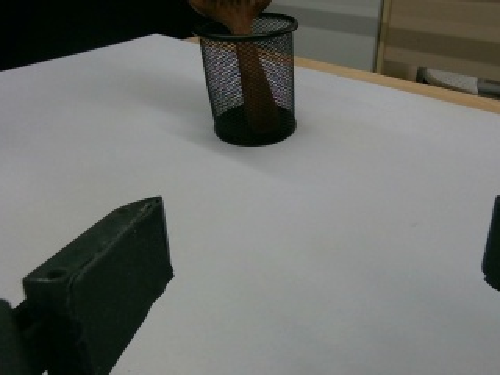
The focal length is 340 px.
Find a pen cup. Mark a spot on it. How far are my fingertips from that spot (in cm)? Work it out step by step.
Where the fingertips would meet: at (322, 213), depth ≈ 11.2 cm
Pen cup: at (247, 60), depth ≈ 27.3 cm
Forward = object depth - fingertip depth = 27.3 - 11.2 = 16.1 cm
Right of the fingertips ≈ -4.7 cm
Down from the fingertips ≈ -11.2 cm
Total distance = √(forward² + right² + down²) = √(16.1² + (-4.7)² + (-11.2)²) = 20.2 cm
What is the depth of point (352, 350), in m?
0.162
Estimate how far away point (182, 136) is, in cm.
32.9
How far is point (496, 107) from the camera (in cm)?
43.2
